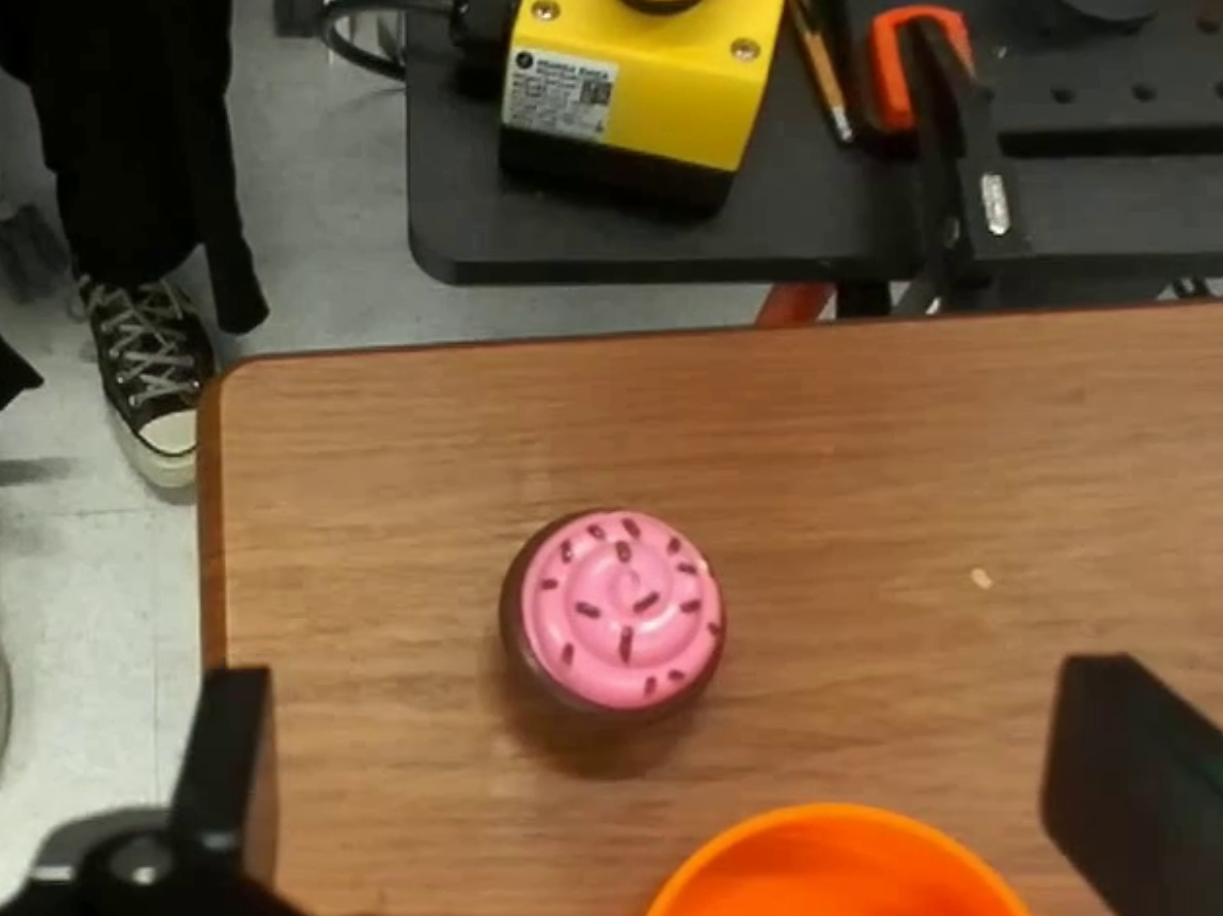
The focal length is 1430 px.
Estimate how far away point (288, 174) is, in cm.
125.9
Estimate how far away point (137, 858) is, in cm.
11.3
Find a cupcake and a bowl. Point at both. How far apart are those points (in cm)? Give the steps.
Cupcake: at (625, 617), depth ≈ 30.0 cm
Bowl: at (782, 881), depth ≈ 32.4 cm
Gap across the image ≈ 7.3 cm
Depth gap = 32.4 − 30.0 = 2.4 cm
Total distance = √(gap across the image² + depth gap²) = √(7.3² + 2.4²) = 7.7 cm
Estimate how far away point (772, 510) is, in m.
0.359
